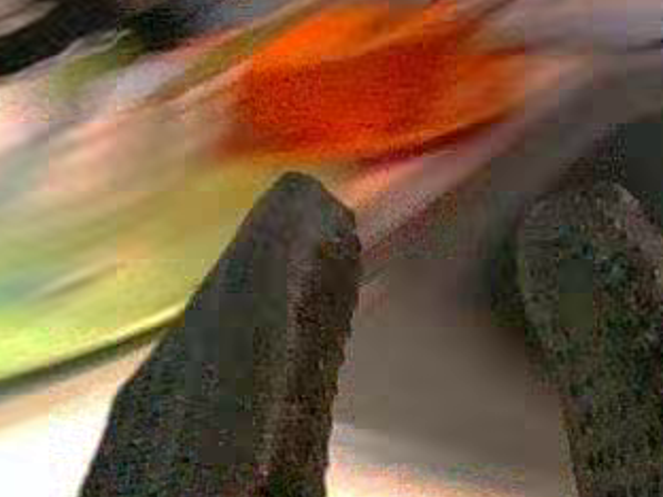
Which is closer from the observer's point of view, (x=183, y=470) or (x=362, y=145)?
(x=183, y=470)

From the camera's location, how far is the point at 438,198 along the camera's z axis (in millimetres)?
362

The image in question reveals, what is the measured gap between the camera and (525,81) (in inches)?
20.13

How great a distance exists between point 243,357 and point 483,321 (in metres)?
0.196

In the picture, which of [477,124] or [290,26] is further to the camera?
[290,26]

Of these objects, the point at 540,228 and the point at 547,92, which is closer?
the point at 540,228

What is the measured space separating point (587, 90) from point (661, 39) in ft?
0.319

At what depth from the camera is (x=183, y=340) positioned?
73 mm

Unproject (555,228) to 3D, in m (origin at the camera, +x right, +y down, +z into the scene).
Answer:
(0.026, -0.002, 0.096)

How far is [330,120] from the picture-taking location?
0.437 meters

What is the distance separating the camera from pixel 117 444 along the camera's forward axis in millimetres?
68

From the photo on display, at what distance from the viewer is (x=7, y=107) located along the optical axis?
1.235ft

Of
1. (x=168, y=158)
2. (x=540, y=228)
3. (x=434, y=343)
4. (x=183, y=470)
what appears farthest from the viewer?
(x=168, y=158)

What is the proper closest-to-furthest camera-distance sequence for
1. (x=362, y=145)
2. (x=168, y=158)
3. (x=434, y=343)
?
1. (x=434, y=343)
2. (x=168, y=158)
3. (x=362, y=145)

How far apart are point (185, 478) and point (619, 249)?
44 millimetres

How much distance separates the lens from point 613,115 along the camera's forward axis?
439 mm

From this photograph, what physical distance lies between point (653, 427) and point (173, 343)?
0.132ft

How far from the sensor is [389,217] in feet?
1.138

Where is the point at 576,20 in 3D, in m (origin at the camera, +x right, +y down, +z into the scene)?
(0.166, -0.154, 0.553)

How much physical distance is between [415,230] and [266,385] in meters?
0.264

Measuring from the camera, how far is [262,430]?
0.066 metres

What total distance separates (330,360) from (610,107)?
1.321 ft

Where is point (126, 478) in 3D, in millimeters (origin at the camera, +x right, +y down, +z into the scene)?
(-15, 16, 65)
